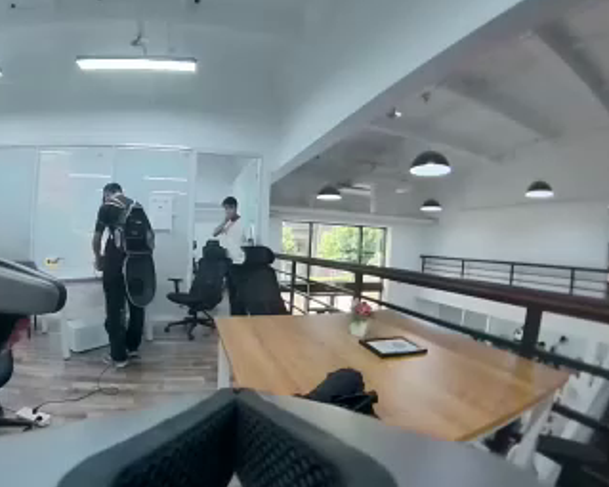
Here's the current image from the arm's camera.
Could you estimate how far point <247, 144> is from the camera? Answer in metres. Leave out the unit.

3.77

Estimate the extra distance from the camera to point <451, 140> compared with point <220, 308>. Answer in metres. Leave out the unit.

1.87

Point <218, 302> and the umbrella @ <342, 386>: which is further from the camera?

point <218, 302>

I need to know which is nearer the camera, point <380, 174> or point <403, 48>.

point <403, 48>

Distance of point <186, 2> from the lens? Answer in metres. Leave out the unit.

2.37

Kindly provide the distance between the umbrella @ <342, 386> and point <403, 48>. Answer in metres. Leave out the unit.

1.85

